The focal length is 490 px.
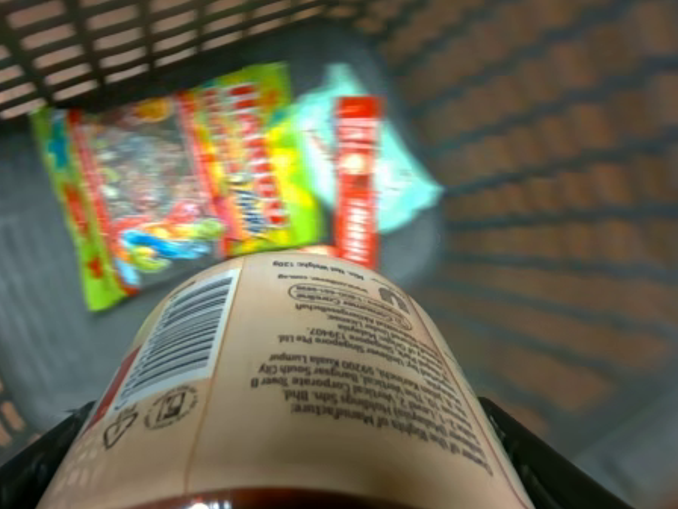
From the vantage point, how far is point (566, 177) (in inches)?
12.39

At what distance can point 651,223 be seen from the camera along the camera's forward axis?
0.276m

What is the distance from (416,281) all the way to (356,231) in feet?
0.239

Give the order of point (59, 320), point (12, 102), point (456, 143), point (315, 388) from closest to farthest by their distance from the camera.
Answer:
point (315, 388), point (12, 102), point (59, 320), point (456, 143)

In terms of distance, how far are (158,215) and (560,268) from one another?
262mm

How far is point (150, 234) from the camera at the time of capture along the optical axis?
32.2cm

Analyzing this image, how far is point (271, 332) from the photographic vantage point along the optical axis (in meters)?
0.070

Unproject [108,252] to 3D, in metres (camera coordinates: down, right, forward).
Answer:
(-0.002, -0.155, 0.316)

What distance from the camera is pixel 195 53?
0.338 m

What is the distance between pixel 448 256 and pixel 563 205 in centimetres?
10.6

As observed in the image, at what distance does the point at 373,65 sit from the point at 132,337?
28.4 centimetres

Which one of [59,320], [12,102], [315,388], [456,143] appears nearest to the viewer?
[315,388]

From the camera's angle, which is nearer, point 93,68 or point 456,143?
point 93,68

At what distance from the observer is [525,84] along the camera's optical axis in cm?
31.2

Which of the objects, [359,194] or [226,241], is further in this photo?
[359,194]

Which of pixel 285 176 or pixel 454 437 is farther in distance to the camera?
pixel 285 176

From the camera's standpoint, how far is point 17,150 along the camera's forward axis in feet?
1.062

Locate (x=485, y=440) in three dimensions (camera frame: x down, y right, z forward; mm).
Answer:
(25, 20, 69)

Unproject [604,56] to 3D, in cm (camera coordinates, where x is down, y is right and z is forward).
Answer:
(-10.3, 13.8, 26.9)

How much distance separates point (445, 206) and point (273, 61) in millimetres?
180

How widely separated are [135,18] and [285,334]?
27.1cm

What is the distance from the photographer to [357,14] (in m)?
0.381

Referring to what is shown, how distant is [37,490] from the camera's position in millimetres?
60
